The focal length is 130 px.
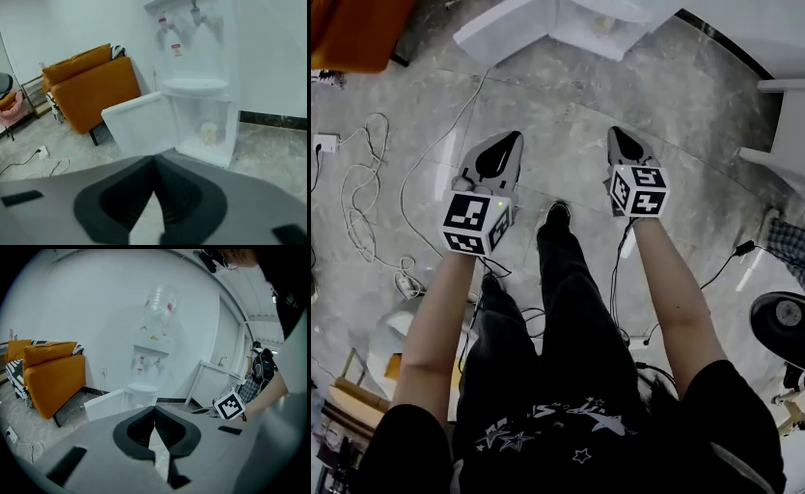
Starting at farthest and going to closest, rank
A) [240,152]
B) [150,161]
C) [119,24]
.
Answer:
[119,24] > [240,152] > [150,161]

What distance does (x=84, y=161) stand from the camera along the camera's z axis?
87.3 cm

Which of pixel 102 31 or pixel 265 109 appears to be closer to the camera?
pixel 265 109

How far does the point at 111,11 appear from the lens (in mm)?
757

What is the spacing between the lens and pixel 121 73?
98.1 cm

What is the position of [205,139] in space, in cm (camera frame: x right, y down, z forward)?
(26.6, 9.1, 62.9)

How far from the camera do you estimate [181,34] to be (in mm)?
331

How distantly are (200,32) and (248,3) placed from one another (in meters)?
0.394

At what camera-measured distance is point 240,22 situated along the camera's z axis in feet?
1.336

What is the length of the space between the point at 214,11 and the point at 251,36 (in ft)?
1.305

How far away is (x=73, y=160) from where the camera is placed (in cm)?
89.8

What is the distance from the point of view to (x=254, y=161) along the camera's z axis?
0.552 meters

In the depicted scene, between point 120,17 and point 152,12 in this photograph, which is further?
point 120,17

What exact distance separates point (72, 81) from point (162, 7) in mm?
717

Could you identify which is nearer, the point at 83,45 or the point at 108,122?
the point at 108,122

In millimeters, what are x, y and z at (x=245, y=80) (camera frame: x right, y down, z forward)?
(521, -209, 584)

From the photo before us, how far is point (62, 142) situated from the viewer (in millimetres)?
1124

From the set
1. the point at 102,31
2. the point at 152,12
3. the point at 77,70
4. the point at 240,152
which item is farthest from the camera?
the point at 102,31

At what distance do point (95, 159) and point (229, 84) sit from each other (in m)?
0.923

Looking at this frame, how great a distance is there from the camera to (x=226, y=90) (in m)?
0.337

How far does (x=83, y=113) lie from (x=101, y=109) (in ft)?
0.464

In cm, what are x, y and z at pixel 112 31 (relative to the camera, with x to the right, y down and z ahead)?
(-37.6, -80.2, 90.7)

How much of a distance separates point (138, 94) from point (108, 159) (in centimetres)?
66.2
